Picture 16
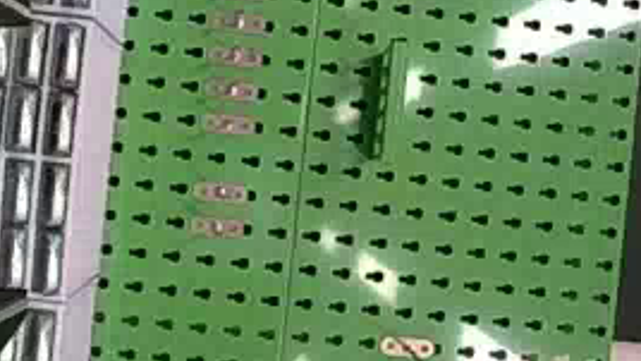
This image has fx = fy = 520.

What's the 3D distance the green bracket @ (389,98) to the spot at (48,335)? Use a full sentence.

In the real scene, the green bracket @ (389,98) and the spot at (48,335) are separated by 51.5 centimeters, point to point.

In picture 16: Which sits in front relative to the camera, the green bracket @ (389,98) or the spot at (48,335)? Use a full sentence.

Between the green bracket @ (389,98) and the spot at (48,335), the one that comes first in depth is the spot at (48,335).

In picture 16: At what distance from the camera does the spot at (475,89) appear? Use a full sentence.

The camera depth at the spot at (475,89) is 80.1 centimeters.

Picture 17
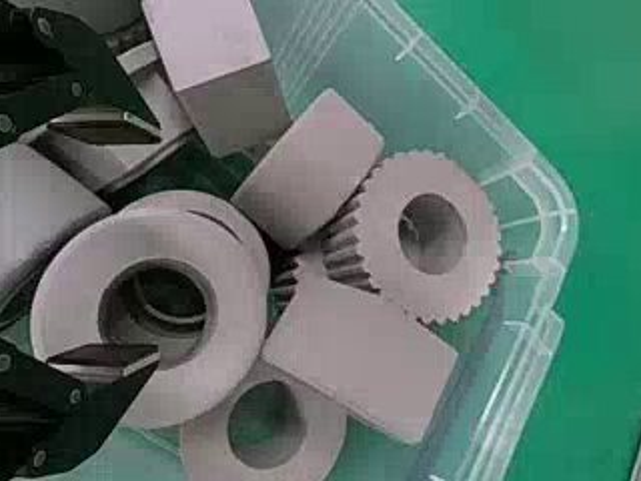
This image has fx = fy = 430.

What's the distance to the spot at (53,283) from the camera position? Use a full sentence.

From the look of it, the spot at (53,283) is 18.5 centimeters from the camera.

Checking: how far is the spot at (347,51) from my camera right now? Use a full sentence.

The range from the camera to the spot at (347,51) is 25.8 centimeters.

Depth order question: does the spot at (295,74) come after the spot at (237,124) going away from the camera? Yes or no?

Yes

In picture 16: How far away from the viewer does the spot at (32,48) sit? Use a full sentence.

The depth of the spot at (32,48) is 54.4 centimeters.

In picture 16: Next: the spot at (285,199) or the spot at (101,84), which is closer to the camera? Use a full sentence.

Out of the spot at (285,199) and the spot at (101,84), closest to the camera is the spot at (101,84).

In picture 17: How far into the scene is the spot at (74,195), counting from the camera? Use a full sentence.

The distance from the camera to the spot at (74,195) is 21.8 centimeters.

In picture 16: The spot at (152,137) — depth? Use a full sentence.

The camera is separated from the spot at (152,137) by 73.0 centimeters.

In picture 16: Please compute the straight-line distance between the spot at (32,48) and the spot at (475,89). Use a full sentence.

distance from the spot at (32,48) to the spot at (475,89) is roughly 61.1 centimeters

